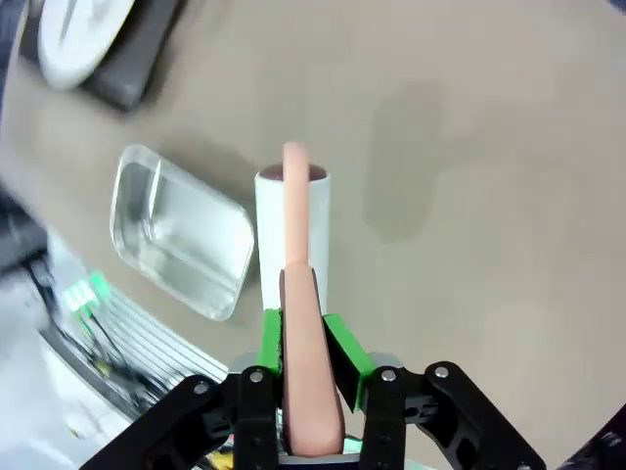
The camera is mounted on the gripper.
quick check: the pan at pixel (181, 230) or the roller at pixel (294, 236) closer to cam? The roller is closest.
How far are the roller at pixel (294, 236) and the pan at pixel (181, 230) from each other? Best guess: 29.1cm.
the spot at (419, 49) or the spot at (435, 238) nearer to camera The nearer one is the spot at (419, 49).
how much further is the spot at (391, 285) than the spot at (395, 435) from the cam The spot at (391, 285) sits 26.8cm further back.
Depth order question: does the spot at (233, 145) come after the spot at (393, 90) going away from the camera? yes
